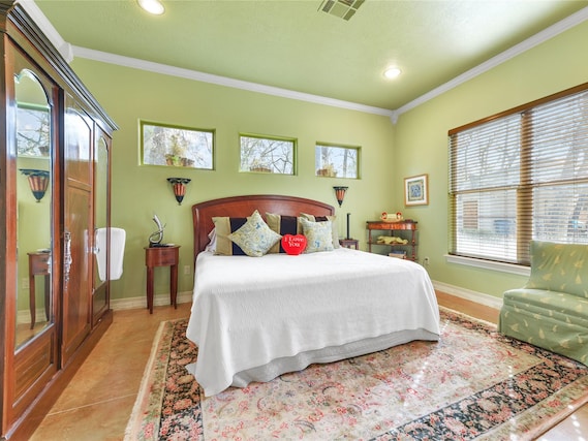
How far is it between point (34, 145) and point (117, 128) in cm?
165

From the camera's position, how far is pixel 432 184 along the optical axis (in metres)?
3.90

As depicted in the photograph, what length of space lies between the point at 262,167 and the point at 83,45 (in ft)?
7.75

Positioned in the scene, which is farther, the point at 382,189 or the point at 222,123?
the point at 382,189

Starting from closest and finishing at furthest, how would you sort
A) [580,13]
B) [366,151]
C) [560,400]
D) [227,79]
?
[560,400]
[580,13]
[227,79]
[366,151]

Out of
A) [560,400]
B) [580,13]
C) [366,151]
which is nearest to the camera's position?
[560,400]

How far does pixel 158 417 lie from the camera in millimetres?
1456

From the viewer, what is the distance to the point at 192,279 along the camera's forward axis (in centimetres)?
354

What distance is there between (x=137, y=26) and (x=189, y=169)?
1510 millimetres

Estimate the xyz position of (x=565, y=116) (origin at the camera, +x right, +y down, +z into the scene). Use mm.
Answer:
(2666, -1021, 2457)

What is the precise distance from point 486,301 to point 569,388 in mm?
1713

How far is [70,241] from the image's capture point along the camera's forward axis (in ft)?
6.22

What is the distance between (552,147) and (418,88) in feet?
6.14

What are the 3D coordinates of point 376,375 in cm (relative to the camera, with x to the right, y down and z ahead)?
(57, 106, 178)

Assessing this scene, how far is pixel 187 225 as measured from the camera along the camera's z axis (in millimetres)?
3514

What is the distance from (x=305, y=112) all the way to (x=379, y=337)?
3.31 metres

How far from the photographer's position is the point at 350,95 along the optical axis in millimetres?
4037

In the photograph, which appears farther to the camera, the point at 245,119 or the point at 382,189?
the point at 382,189

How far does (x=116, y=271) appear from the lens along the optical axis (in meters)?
2.88

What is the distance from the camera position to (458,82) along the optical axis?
348 cm

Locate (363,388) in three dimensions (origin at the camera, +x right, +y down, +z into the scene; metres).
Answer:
(0.44, 1.06, 1.64)

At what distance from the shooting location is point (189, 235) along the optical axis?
352 centimetres

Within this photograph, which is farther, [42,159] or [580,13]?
[580,13]
